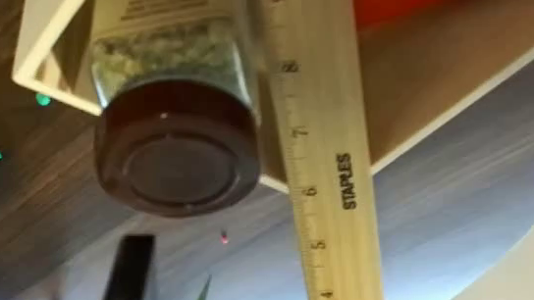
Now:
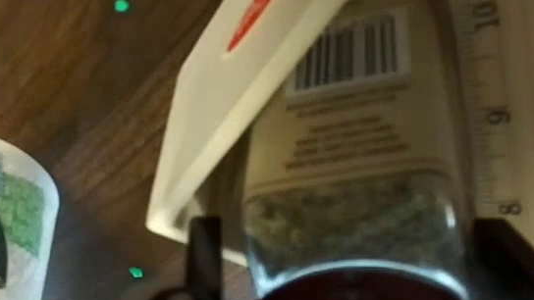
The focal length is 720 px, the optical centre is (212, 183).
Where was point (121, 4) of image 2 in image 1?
out of view
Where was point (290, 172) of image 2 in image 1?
[124, 22]
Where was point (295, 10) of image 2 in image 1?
out of view
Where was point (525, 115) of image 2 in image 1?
out of view
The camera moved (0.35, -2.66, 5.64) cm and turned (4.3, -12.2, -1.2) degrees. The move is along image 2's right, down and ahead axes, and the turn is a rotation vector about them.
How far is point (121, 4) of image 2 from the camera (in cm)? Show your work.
Match in image 1: out of view, so can't triangulate
Depth ≈ 20.4 cm
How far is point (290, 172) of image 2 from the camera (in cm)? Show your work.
Match in image 1: (124, 22)
Lens distortion: small
Without the rotation = (124, 22) rotated by (-4.3, 12.2, 1.2) degrees = (281, 78)
Shift in y = 78 − 172 = -94 px
Pixels from centre = 78 − 183 = -105 px
Depth = (focal length × move down − pixels from centre × move ahead) / shift = (720 × (-2.66) − (-105) × 5.64) / (-94) = (-1915.2 − (-592.2)) / (-94) = -1323 / (-94) = 14.1 cm
